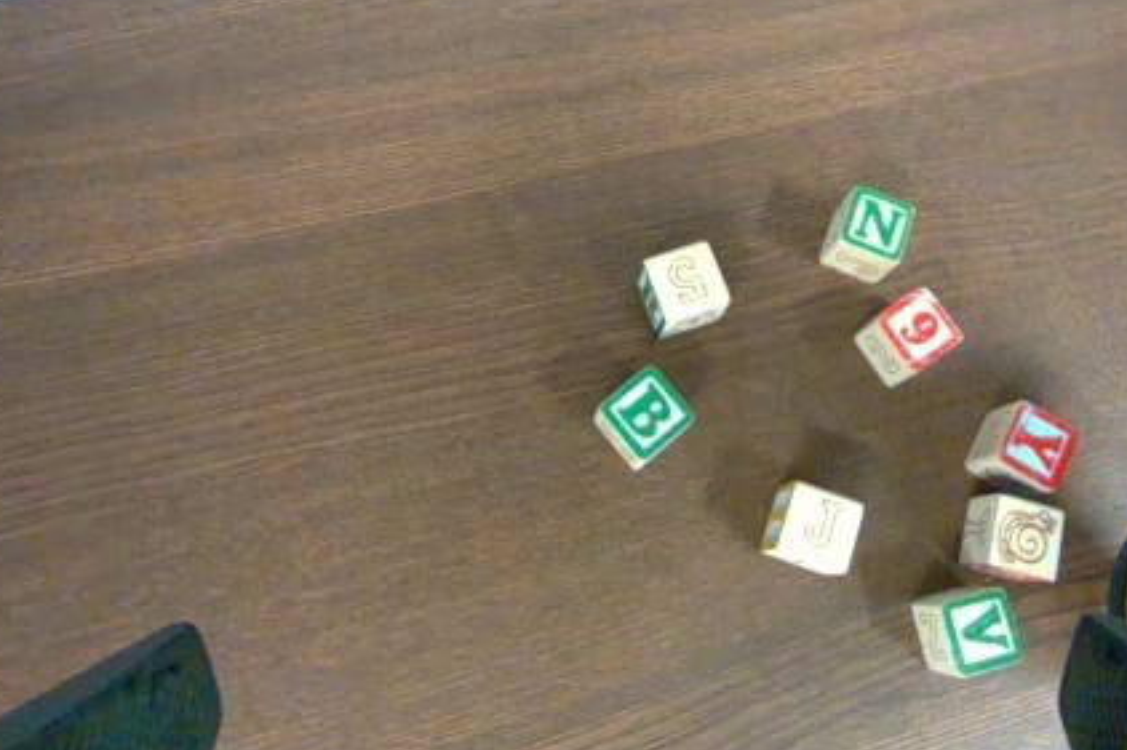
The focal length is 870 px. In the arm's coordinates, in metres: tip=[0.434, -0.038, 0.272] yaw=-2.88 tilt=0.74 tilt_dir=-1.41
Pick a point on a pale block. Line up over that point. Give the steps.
Pale block: at (813, 519)
Going straight down, the gripper lands at: (583, 621)
Offset right in the image ~ 0.093 m
Offset up in the image ~ 0.041 m
Image right, in the arm's axes = (cos(yaw), sin(yaw)) = (cos(-2.88), sin(-2.88)) = (-0.966, -0.259)
Image up, in the arm's axes = (-sin(yaw), cos(yaw)) = (0.259, -0.966)
Move = offset right * image right + offset up * image up = 0.093 * (-0.966, -0.259) + 0.041 * (0.259, -0.966) = (-0.079, -0.064) m
Target = tip + move = (0.434, -0.038) + (-0.079, -0.064) = (0.355, -0.102) m
Distance to move = sqrt((-0.079)**2 + (-0.064)**2) = 0.102 m
Already lined up (within 0.02 m)? 0.102 >= 0.02, so no
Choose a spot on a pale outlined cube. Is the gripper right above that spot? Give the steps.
Pale outlined cube: at (968, 623)
Going straight down, the gripper lands at: (583, 621)
Offset right in the image ~ 0.157 m
Offset up in the image ~ 0.000 m
Image right, in the arm's axes = (cos(yaw), sin(yaw)) = (cos(-2.88), sin(-2.88)) = (-0.966, -0.259)
Image up, in the arm's axes = (-sin(yaw), cos(yaw)) = (0.259, -0.966)
Move = offset right * image right + offset up * image up = 0.157 * (-0.966, -0.259) + 0.000 * (0.259, -0.966) = (-0.152, -0.041) m
Target = tip + move = (0.434, -0.038) + (-0.152, -0.041) = (0.282, -0.079) m
Distance to move = sqrt((-0.152)**2 + (-0.041)**2) = 0.157 m
Lined up (within 0.02 m)? 0.157 >= 0.02, so no
